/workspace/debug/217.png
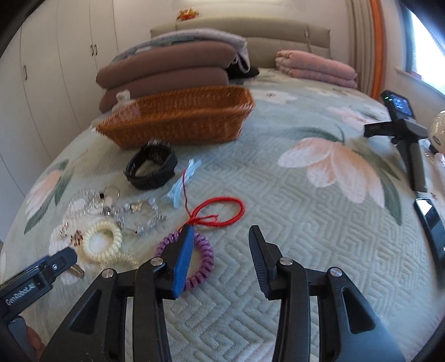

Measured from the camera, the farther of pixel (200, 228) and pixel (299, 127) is pixel (299, 127).
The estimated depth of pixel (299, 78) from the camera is 957 millimetres.
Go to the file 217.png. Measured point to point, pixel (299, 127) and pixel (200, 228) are 277 millimetres apart.
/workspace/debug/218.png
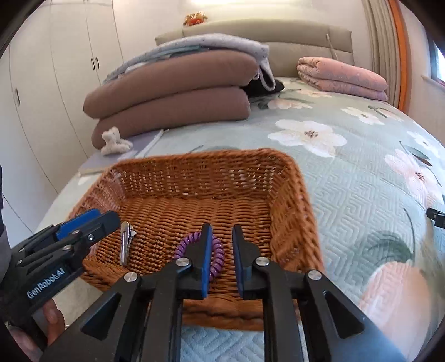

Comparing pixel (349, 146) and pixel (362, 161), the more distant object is pixel (349, 146).
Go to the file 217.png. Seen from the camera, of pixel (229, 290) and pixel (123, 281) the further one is pixel (229, 290).
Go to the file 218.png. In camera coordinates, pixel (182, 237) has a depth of 183 millimetres.
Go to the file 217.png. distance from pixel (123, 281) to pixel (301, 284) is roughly 78 millimetres
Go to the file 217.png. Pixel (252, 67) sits 830 millimetres from the camera.
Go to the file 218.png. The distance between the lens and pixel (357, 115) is 459 millimetres.
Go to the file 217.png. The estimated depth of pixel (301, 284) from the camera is 55 millimetres.
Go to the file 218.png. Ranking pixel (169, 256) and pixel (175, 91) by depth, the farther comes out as pixel (175, 91).
